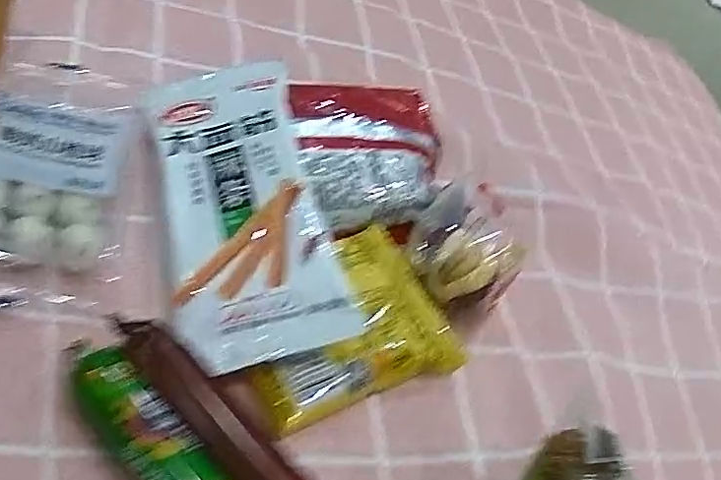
A list of the two items meant to run from left to right was accidentally written right to left. Which item heads that mistaken list, the white stick-snack packet @ (x=255, y=273) or the yellow packet @ (x=408, y=339)?
the yellow packet

From the camera's viewpoint, should the yellow packet @ (x=408, y=339) be moved left or right to close the sideways gap to the white stick-snack packet @ (x=255, y=273)?
left

